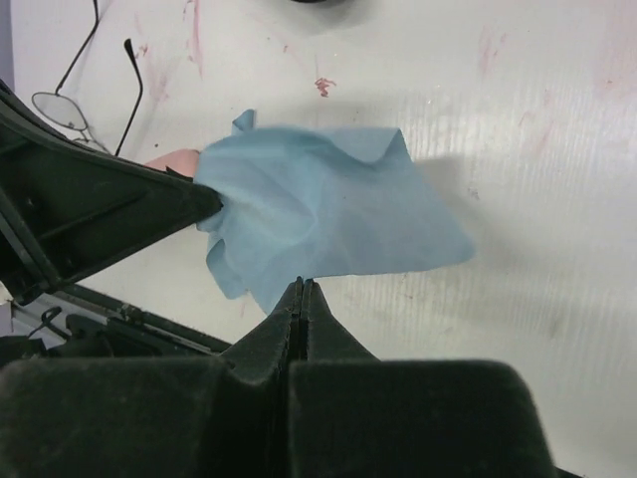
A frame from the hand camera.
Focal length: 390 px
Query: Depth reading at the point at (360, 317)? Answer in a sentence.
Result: The distance from the camera to the point at (360, 317) is 29.8 cm.
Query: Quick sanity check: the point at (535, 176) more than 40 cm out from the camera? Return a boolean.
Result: false
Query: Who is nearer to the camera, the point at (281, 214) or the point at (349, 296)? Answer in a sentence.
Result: Checking the point at (281, 214) against the point at (349, 296), the one with less depth is the point at (281, 214).
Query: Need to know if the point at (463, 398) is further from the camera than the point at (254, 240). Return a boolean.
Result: false
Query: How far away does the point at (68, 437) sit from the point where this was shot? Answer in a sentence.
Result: The camera is separated from the point at (68, 437) by 3.0 cm.
